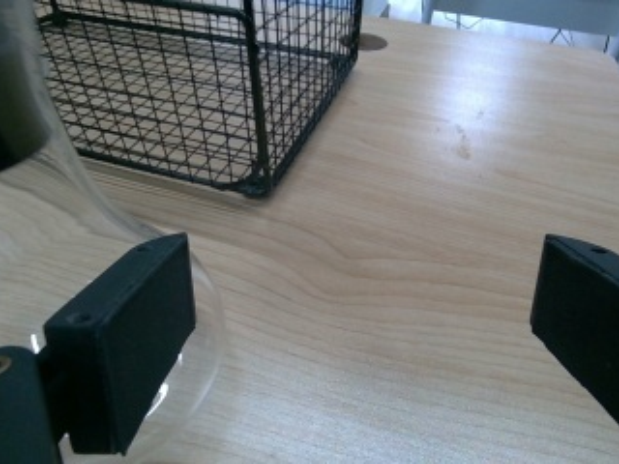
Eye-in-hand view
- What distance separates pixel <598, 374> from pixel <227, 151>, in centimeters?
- Around 24.0cm
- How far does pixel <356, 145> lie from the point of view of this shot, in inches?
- Around 11.4in
